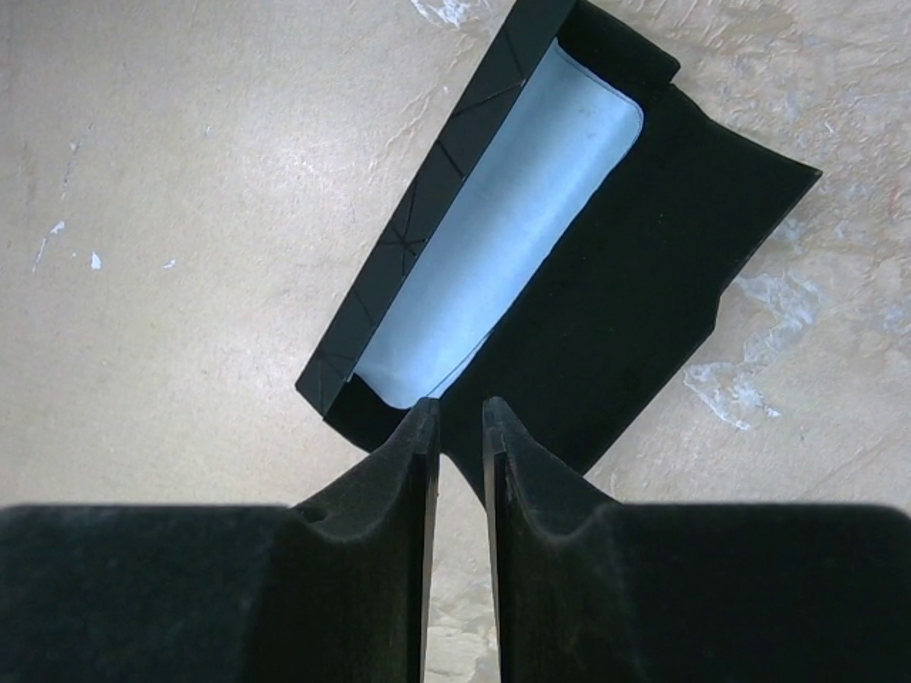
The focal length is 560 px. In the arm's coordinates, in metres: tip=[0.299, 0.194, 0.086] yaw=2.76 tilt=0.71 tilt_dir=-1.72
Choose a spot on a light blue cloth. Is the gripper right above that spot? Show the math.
Light blue cloth: at (506, 242)
Going straight down, the gripper lands at: (498, 352)
Error right in the image ≈ 0.003 m
Error up in the image ≈ 0.042 m
Image right, in the arm's axes = (cos(yaw), sin(yaw)) = (cos(2.76), sin(2.76)) = (-0.928, 0.372)
Image up, in the arm's axes = (-sin(yaw), cos(yaw)) = (-0.372, -0.928)
Move = error right * image right + error up * image up = 0.003 * (-0.928, 0.372) + 0.042 * (-0.372, -0.928) = (-0.018, -0.038) m
Goal = tip + move = (0.299, 0.194) + (-0.018, -0.038) = (0.281, 0.156) m
Distance to move = sqrt((-0.018)^2 + (-0.038)^2) = 0.042 m
Lined up (within 0.02 m)? 0.042 >= 0.02, so no
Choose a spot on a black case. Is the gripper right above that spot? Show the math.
Black case: at (641, 272)
Going straight down, the gripper lands at: (498, 352)
Error right in the image ≈ 0.051 m
Error up in the image ≈ 0.032 m
Image right, in the arm's axes = (cos(yaw), sin(yaw)) = (cos(2.76), sin(2.76)) = (-0.928, 0.372)
Image up, in the arm's axes = (-sin(yaw), cos(yaw)) = (-0.372, -0.928)
Move = error right * image right + error up * image up = 0.051 * (-0.928, 0.372) + 0.032 * (-0.372, -0.928) = (-0.059, -0.011) m
Goal = tip + move = (0.299, 0.194) + (-0.059, -0.011) = (0.240, 0.183) m
Distance to move = sqrt((-0.059)^2 + (-0.011)^2) = 0.060 m
Lined up (within 0.02 m)? 0.060 >= 0.02, so no
